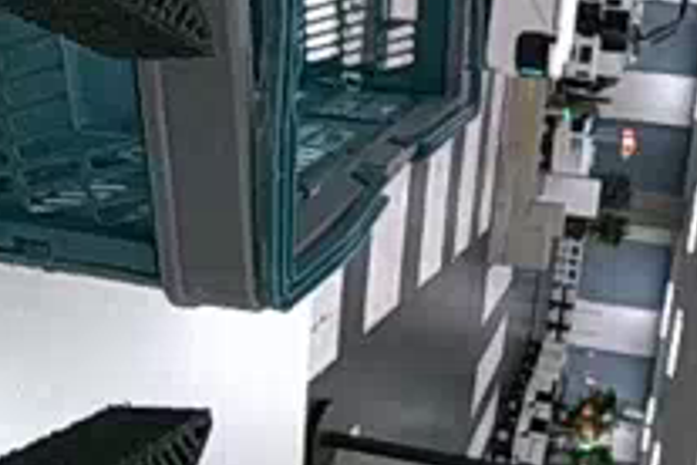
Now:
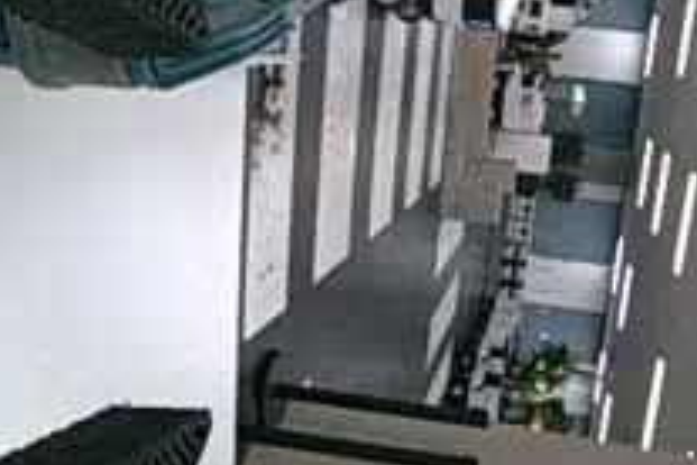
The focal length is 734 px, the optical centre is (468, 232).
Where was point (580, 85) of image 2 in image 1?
[630, 128]
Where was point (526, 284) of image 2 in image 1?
[574, 327]
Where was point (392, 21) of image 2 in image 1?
hidden
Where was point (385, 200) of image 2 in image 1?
[435, 247]
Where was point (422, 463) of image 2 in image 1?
out of view
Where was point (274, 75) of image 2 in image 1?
hidden
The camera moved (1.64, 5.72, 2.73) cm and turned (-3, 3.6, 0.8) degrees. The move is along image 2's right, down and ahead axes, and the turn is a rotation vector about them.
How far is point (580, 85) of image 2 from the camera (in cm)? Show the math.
Same point in image 1: (630, 128)
Lens distortion: small
Without the rotation = (630, 128) rotated by (3, -3.6, -0.8) degrees = (582, 88)
Parallax in y = 88 - 85 = 3 px, too small to triangulate
Depth ≈ 1138.6 cm
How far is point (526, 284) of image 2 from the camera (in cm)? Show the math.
Same point in image 1: (574, 327)
Lens distortion: small
Without the rotation = (574, 327) rotated by (3, -3.6, -0.8) degrees = (528, 286)
Parallax in x = 528 - 526 = 2 px, too small to triangulate
Depth ≈ 1185.7 cm
